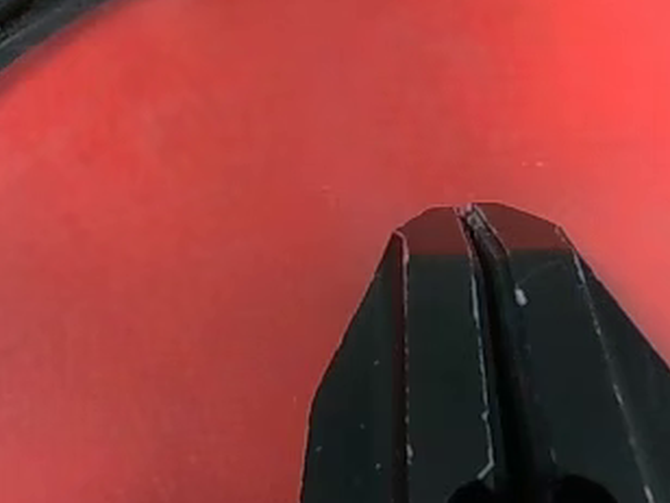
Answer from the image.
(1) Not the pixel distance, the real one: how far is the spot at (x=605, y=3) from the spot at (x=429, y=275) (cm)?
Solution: 6.2 centimetres.
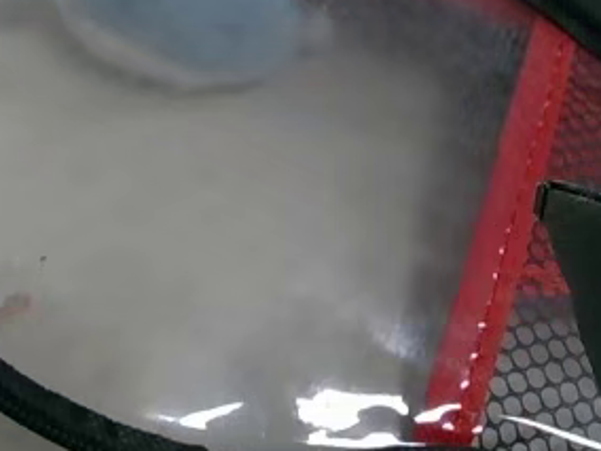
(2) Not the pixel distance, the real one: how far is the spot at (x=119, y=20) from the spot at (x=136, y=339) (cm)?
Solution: 9.2 centimetres.
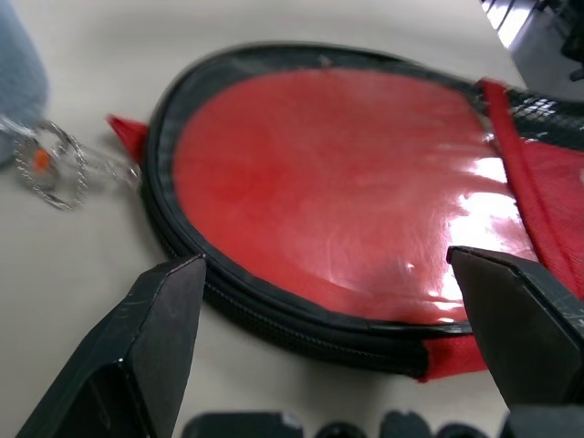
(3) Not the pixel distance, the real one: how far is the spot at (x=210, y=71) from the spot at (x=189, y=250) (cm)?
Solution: 10.1 centimetres.
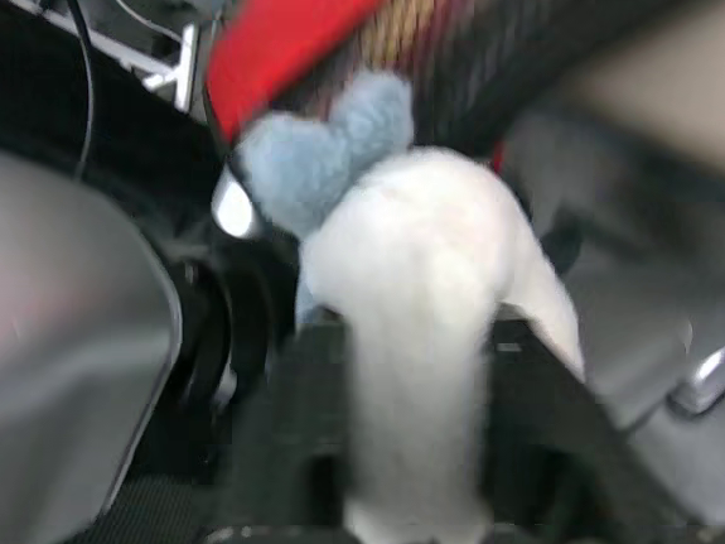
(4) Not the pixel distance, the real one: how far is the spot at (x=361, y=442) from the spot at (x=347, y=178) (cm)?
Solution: 4.2 centimetres.
